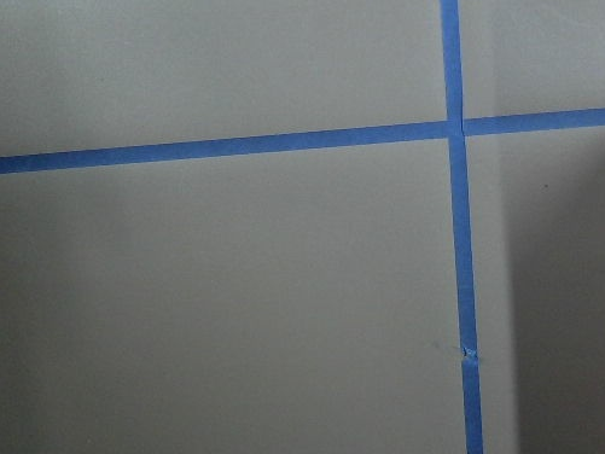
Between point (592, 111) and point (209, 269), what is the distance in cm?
24.0

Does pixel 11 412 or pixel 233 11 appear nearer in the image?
pixel 233 11

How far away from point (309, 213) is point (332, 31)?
0.105 m

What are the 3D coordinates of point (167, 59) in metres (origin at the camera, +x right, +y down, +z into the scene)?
(-0.079, -0.098, 0.336)

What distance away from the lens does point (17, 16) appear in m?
0.343

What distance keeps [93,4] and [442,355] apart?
0.957 feet

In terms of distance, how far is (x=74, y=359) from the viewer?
35.1 centimetres

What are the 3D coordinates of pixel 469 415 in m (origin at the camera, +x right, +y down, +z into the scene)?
(0.100, 0.113, 0.329)

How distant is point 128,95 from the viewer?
0.339 m

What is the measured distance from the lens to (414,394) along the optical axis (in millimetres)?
332

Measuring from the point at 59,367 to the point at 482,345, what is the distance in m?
0.258

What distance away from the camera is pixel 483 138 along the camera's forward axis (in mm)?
321

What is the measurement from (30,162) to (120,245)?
7.3 cm

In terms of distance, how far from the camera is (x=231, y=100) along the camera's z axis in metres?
0.334

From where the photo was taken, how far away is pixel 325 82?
328 millimetres

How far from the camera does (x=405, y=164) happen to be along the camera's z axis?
12.83 inches

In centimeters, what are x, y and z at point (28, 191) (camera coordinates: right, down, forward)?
(-16.5, -2.1, 34.8)

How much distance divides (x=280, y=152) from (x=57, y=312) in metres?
0.169

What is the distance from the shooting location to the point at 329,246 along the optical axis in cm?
33.3

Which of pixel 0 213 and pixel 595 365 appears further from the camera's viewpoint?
pixel 0 213
